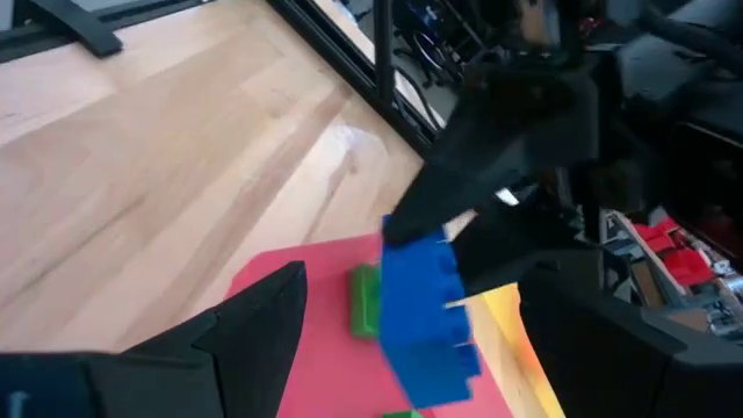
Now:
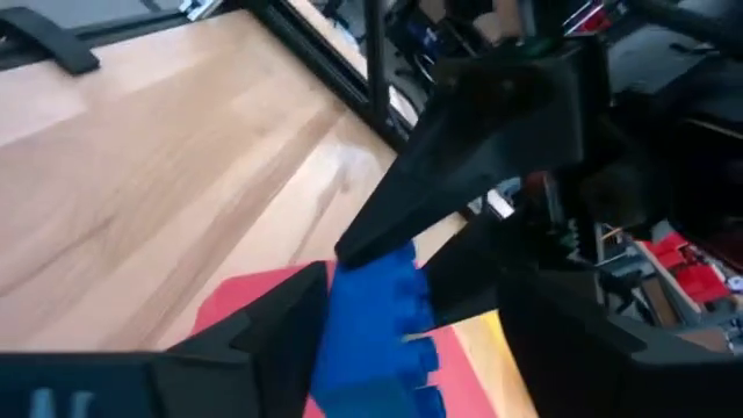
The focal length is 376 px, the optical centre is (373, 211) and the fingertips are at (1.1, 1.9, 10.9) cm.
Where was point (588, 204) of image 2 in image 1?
[594, 193]
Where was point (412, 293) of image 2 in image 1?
[448, 269]
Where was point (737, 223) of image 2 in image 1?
[722, 211]
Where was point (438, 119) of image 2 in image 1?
[468, 118]
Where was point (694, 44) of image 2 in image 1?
[693, 53]
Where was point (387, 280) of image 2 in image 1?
[428, 257]
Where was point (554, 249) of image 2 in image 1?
[564, 230]
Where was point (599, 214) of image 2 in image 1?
[605, 201]
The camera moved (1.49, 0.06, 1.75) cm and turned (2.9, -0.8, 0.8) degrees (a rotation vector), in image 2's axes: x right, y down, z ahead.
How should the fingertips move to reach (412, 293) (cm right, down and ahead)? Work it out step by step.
In image 1: (448, 269)
Lens distortion: small
Corrected for the turn = (448, 269) rotated by (-2.9, 0.8, -0.8) degrees = (455, 288)
Disparity in x = 455 − 412 = 43 px
Pixels from centre = 455 − 373 = 82 px
Depth = (focal length × move right − pixels from centre × move ahead) ÷ disparity = (376 × 1.49 − 82 × 1.75) ÷ 43 = (560.24 − 143.5) ÷ 43 = 416.74 ÷ 43 = 9.7 cm
Right of the camera = (x − centre x) × depth ÷ focal length = (412 − 373) × 9.7 ÷ 376 = 1.0 cm
Down from the camera = (y − centre y) × depth ÷ focal length = (293 − 211) × 9.7 ÷ 376 = 2.1 cm
From the fingertips = (right, down, depth) − fingertips = (1.0, 2.1, 9.7) − (1.1, 1.9, 10.9) = (-0.1, 0.2, -1.2) cm
Between the fingers? yes
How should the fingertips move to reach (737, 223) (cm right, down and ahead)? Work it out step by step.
In image 1: (722, 211)
Lens distortion: small
Corrected for the turn = (722, 211) rotated by (-2.9, 0.8, -0.8) degrees = (732, 225)
Disparity in x = 732 − 737 = -5 px, too small to triangulate
Depth ≈ 10.7 cm
Right of the camera ≈ 10.5 cm
Down from the camera ≈ 0.4 cm
From the fingertips = (right, down, depth) − fingertips = (10.5, 0.4, 10.7) − (1.1, 1.9, 10.9) = (9.4, -1.5, -0.2) cm
Between the fingers? no
